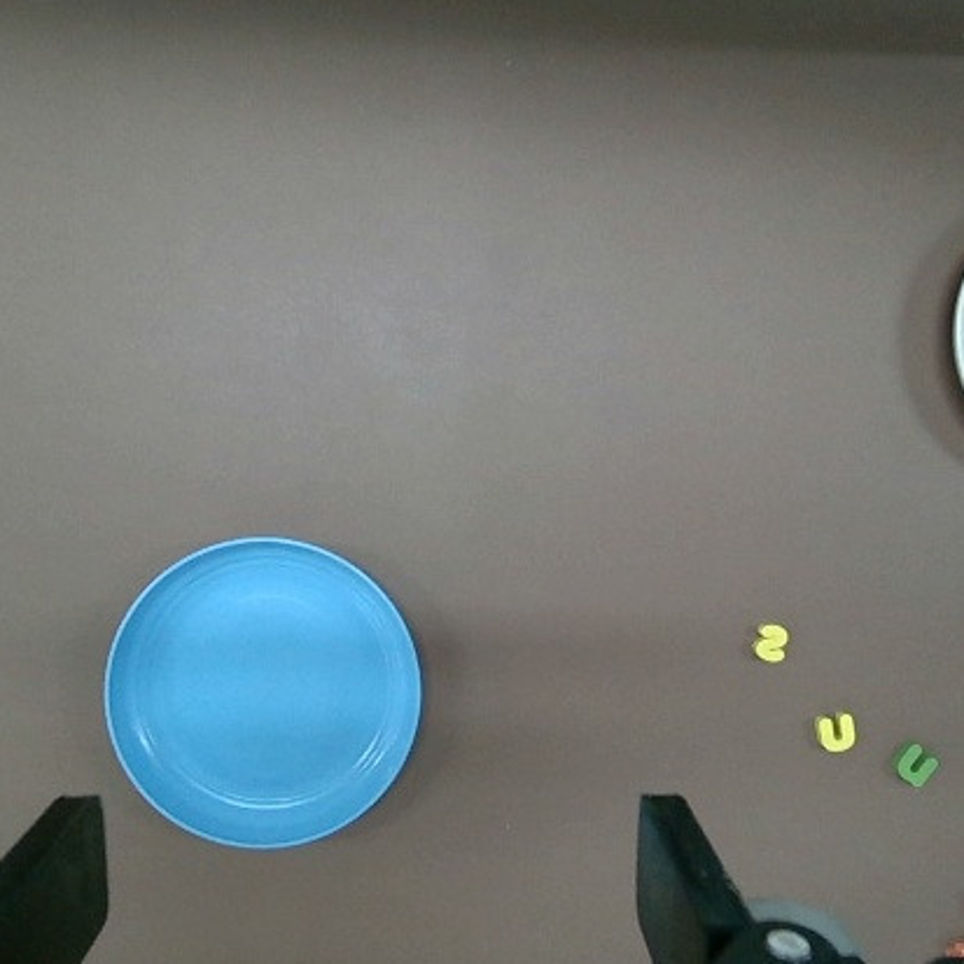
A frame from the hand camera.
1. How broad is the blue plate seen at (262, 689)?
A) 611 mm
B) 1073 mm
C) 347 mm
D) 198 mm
D)
